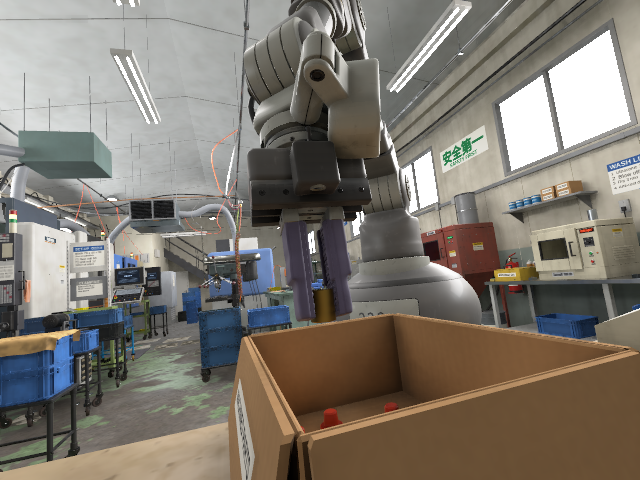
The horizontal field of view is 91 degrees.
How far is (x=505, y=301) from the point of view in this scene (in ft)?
13.90

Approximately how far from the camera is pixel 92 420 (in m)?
2.72

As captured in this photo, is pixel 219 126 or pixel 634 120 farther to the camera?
pixel 219 126

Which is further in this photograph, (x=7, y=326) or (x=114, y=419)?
(x=7, y=326)

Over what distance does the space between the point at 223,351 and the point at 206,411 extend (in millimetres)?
934

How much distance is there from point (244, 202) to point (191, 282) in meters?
4.77

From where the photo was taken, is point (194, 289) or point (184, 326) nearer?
point (184, 326)

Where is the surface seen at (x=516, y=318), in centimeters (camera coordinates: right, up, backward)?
(260.0, -103.9, -418.4)

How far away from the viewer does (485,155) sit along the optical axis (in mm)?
4492

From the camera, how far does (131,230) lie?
37.863 ft

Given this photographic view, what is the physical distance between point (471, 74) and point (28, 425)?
21.246 feet

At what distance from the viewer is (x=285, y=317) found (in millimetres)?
3438

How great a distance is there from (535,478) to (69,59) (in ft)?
20.57

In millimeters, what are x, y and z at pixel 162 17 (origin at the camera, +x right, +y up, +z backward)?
(-2093, 2956, -4202)

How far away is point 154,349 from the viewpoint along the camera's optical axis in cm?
591.1

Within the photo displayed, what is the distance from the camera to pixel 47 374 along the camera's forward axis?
175.9 centimetres

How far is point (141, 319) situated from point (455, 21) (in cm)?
1002.3

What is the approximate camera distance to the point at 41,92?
4961 millimetres

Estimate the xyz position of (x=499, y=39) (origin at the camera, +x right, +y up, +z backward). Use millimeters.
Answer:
(2287, 2554, -4029)

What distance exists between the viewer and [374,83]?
22.0 cm

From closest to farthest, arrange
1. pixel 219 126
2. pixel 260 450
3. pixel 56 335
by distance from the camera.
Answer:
pixel 260 450
pixel 56 335
pixel 219 126

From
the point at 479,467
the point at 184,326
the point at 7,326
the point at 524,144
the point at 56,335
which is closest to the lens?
the point at 479,467

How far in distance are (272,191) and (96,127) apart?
25.303ft
